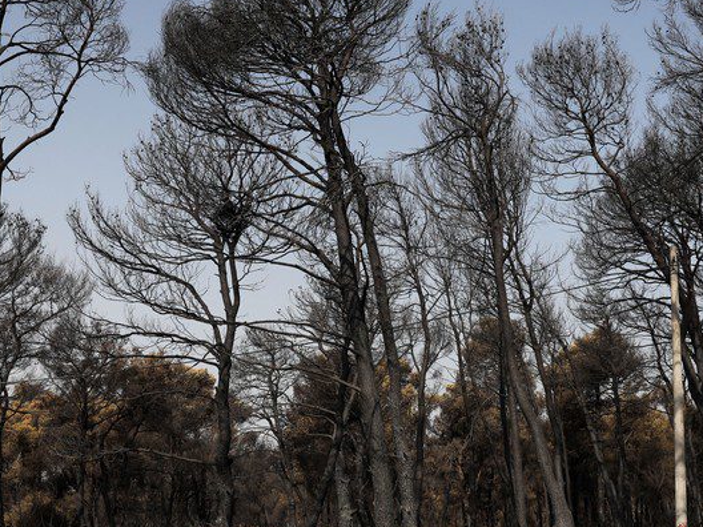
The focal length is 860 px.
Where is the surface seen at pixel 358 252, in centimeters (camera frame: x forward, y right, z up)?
(1170, 11, 16)

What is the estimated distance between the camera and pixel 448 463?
27121 mm

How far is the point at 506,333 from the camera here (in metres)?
12.8

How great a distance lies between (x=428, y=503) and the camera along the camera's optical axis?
30172 millimetres

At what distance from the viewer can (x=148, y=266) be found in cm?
1739

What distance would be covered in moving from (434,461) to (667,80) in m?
20.6

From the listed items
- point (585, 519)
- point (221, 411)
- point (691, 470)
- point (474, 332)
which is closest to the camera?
point (221, 411)

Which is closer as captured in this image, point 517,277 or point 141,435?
point 517,277

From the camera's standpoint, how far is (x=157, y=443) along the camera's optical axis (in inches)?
1313

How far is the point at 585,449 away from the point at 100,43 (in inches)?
1091

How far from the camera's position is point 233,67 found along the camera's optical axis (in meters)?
11.4

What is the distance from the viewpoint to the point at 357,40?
1135cm

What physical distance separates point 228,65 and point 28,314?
11429 mm

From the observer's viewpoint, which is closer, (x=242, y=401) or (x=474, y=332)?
(x=242, y=401)

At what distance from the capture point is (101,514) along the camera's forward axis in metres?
21.6

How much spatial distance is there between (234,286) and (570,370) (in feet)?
49.9

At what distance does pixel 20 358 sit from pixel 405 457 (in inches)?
603

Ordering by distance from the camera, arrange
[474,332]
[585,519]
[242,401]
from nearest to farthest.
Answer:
1. [242,401]
2. [474,332]
3. [585,519]

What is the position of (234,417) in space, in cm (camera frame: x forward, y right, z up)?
(2447, -329, -435)

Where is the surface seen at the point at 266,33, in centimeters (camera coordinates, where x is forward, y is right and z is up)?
(1122, -110, 301)

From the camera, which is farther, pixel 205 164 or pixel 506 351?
pixel 205 164

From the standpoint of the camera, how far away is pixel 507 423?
17.1m

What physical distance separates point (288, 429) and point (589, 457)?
559 inches
